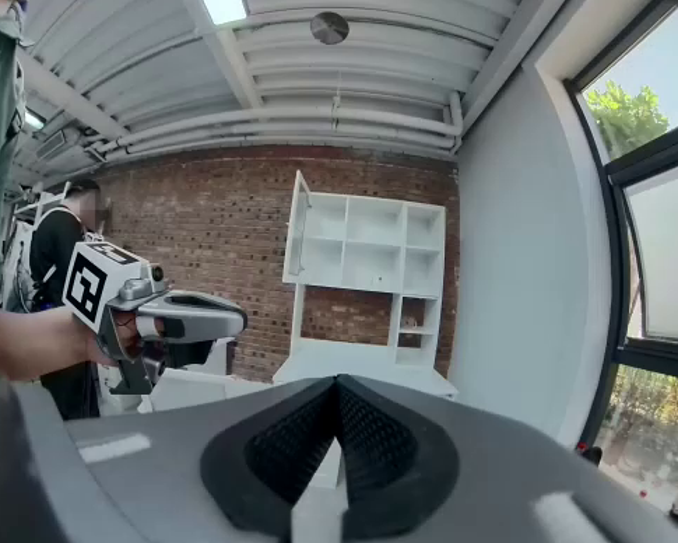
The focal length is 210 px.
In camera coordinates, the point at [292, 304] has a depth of 1.68m.
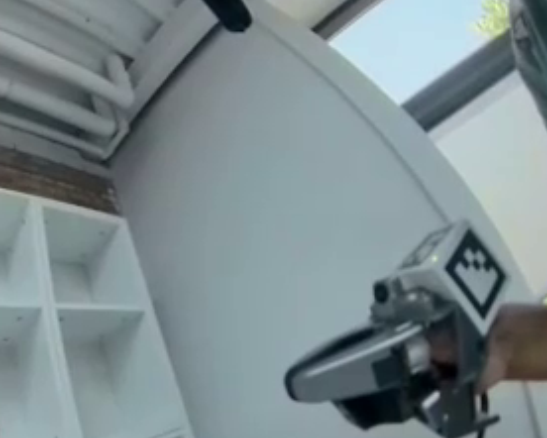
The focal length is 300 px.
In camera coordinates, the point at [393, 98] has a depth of 1.28m.
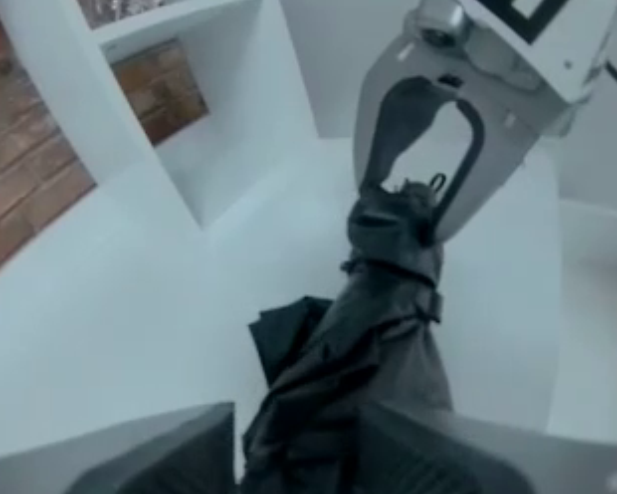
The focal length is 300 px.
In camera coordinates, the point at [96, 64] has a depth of 0.21m.
